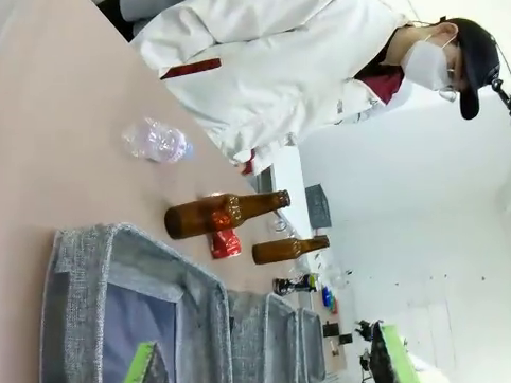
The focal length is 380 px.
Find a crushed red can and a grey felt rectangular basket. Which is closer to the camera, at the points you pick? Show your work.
Crushed red can: pixel (225, 242), depth ≈ 71.1 cm
Grey felt rectangular basket: pixel (121, 290), depth ≈ 43.7 cm
Depths: 43.7 < 71.1
Closer: grey felt rectangular basket
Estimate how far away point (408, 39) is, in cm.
79.5
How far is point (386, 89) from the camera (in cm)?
88.8
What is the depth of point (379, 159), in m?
2.78
